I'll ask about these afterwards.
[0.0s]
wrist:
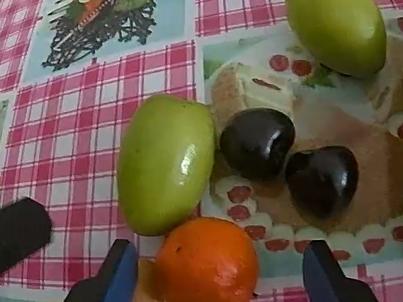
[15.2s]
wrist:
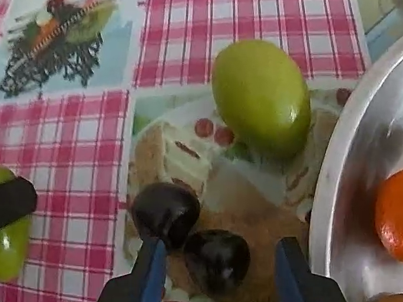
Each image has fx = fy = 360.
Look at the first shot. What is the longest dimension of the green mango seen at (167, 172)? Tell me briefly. Around 5.3cm, longest side.
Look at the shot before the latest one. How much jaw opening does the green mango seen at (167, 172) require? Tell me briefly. About 3.6cm across.
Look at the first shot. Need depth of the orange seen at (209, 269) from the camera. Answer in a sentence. The orange seen at (209, 269) sits about 11.1cm away.
